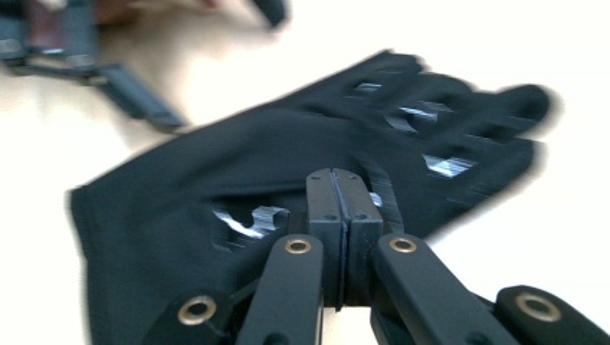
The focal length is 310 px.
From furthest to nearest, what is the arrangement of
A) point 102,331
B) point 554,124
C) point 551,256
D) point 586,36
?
point 586,36 → point 554,124 → point 551,256 → point 102,331

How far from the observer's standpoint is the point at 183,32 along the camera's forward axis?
207 millimetres

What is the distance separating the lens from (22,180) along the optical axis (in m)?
0.156

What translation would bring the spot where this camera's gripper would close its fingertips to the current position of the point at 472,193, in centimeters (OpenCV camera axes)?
(5.4, 0.1, 0.3)

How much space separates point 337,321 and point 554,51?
0.195 m

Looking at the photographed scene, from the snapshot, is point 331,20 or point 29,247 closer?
point 29,247

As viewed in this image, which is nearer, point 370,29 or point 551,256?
point 551,256

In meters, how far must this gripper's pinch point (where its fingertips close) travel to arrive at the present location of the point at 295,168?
0.019

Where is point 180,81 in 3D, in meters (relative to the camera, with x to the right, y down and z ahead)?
(-0.073, -0.054, 0.184)

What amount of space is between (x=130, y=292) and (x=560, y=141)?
191mm

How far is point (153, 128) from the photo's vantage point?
16.8 cm

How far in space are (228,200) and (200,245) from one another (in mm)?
20

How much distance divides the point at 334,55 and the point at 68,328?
0.588 feet

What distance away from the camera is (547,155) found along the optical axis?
5.58 inches

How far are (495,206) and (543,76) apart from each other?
102 millimetres

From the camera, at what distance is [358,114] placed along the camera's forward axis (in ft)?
0.484

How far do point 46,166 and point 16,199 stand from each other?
0.020 m

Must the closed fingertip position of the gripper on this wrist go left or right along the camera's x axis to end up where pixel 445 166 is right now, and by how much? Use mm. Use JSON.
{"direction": "right", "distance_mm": 47}

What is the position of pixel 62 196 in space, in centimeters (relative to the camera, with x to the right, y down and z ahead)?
(-11.6, 1.2, 14.9)

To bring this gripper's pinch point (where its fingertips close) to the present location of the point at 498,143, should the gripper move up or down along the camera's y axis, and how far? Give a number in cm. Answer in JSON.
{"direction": "up", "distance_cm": 1.9}

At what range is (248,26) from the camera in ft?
0.680

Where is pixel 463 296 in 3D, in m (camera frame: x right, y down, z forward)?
(0.027, 0.021, 0.053)

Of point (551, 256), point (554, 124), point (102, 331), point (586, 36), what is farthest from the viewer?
point (586, 36)

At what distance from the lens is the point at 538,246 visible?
0.407 feet

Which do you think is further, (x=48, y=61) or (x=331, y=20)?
(x=331, y=20)

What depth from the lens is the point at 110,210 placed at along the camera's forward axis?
0.122 m

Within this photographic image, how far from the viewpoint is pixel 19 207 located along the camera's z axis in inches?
5.85
